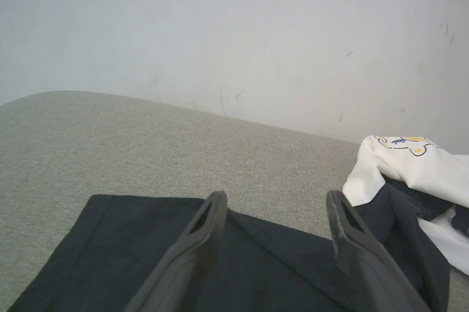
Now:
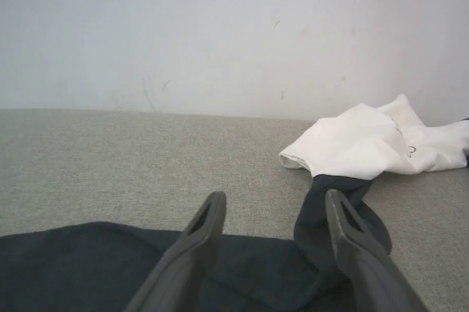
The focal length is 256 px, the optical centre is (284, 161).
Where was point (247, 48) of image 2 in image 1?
[316, 72]
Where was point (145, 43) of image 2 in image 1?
[230, 56]
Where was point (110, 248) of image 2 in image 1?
hidden
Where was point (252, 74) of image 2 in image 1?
[317, 96]
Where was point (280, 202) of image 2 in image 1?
hidden
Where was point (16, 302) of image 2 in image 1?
[134, 247]
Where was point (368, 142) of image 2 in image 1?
[427, 173]
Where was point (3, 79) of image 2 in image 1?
[109, 69]
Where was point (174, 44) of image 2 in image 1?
[254, 61]
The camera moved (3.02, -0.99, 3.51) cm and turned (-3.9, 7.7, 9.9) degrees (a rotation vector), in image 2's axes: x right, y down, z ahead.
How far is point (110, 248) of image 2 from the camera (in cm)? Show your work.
In image 1: hidden, so can't triangulate
Depth by eye: about 16.4 cm
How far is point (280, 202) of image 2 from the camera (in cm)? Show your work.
In image 1: hidden, so can't triangulate
Depth by eye: about 22.7 cm
